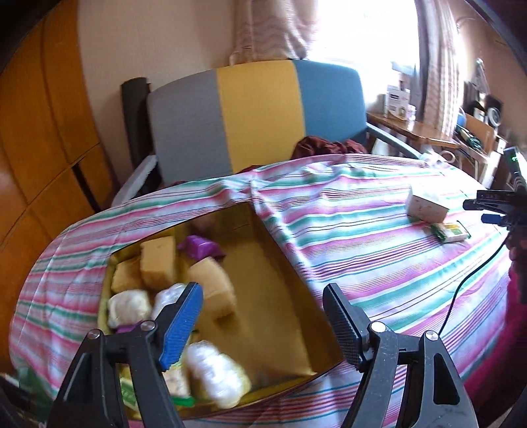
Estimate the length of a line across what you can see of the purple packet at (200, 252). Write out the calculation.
Physical size ≈ 3.9 cm
Edge pixels: (195, 261), (208, 239)
Size in the image = √((208 − 195)² + (261 − 239)²) = 26 px
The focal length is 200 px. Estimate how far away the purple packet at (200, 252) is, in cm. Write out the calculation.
Depth = focal length × physical size ÷ size in the image = 200 × 3.9 ÷ 26 = 30.0 cm
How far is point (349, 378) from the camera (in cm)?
16.5
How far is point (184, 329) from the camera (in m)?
0.082
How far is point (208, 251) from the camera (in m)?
0.300
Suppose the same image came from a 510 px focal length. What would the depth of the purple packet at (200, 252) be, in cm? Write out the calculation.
Depth = focal length × physical size ÷ size in the image = 510 × 3.9 ÷ 26 = 76.5 cm
